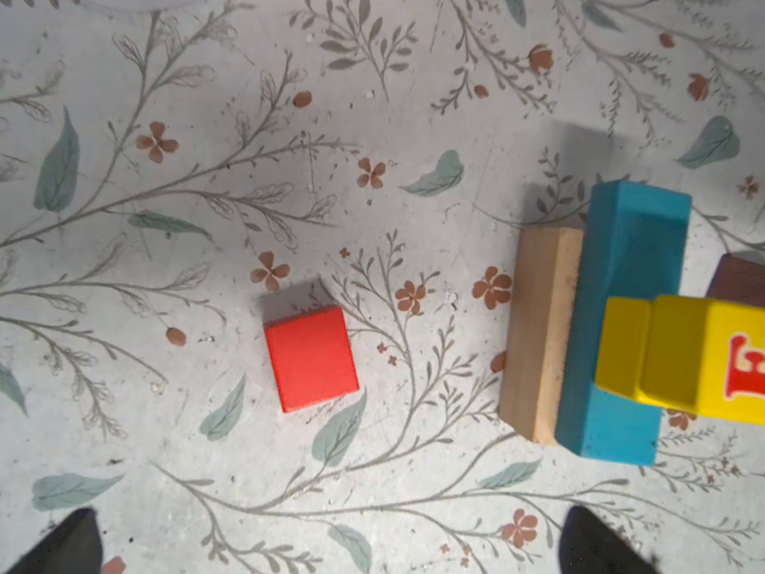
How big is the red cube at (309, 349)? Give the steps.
True size ≈ 3.1 cm
Edge pixels: (301, 314), (322, 401)
Apparent size = √((322 − 301)² + (401 − 314)²) = 89 px
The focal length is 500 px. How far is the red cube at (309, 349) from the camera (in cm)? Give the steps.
Distance = focal length × true size / apparent size = 500 × 3.1 / 89 = 17.4 cm
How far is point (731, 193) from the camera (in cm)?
22.6
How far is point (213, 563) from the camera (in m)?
0.19
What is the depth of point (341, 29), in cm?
19.8
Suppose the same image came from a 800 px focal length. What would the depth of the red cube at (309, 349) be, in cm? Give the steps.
Distance = focal length × true size / apparent size = 800 × 3.1 / 89 = 27.9 cm
